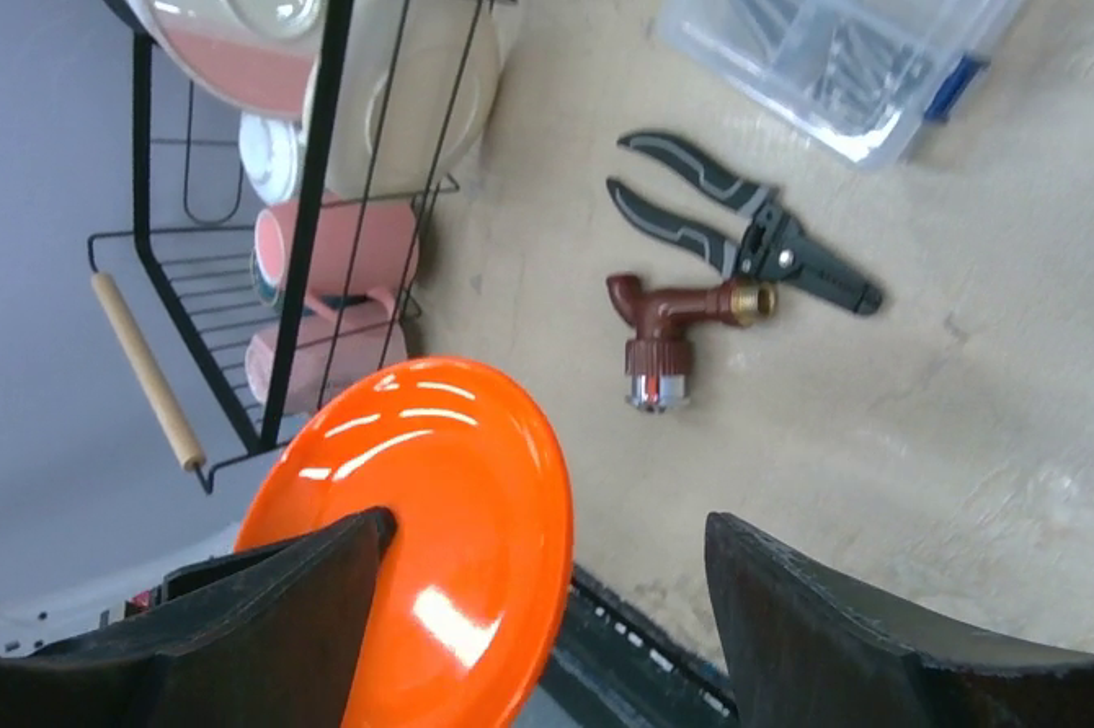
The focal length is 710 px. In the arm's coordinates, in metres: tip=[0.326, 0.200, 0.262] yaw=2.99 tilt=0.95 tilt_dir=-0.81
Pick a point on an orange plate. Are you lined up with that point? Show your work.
Orange plate: at (430, 443)
Going straight down, the gripper lands at: (952, 343)
Offset right in the picture ≈ -0.100 m
Offset up in the picture ≈ -0.020 m
Picture right, in the arm's axes = (cos(yaw), sin(yaw)) = (cos(2.99), sin(2.99)) = (-0.989, 0.151)
Picture up, in the arm's axes = (-sin(yaw), cos(yaw)) = (-0.151, -0.989)
Move = offset right × picture right + offset up × picture up = -0.100 × (-0.989, 0.151) + (-0.020) × (-0.151, -0.989) = (0.102, 0.005) m
New position = tip + move = (0.326, 0.200) + (0.102, 0.005) = (0.428, 0.205) m
Length of the move = √(0.102² + 0.005²) = 0.102 m
Lined up (within 0.02 m)? 0.102 ≥ 0.02, so no
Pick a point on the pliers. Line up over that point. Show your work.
Pliers: at (776, 255)
Going straight down, the gripper lands at: (952, 343)
Offset right in the picture ≈ -0.083 m
Offset up in the picture ≈ 0.034 m
Picture right, in the arm's axes = (cos(yaw), sin(yaw)) = (cos(2.99), sin(2.99)) = (-0.989, 0.151)
Picture up, in the arm's axes = (-sin(yaw), cos(yaw)) = (-0.151, -0.989)
Move = offset right × picture right + offset up × picture up = -0.083 × (-0.989, 0.151) + 0.034 × (-0.151, -0.989) = (0.077, -0.046) m
New position = tip + move = (0.326, 0.200) + (0.077, -0.046) = (0.403, 0.154) m
Length of the move = √(0.077² + (-0.046)²) = 0.090 m
Lined up to begin with (within 0.02 m)? 0.090 ≥ 0.02, so no
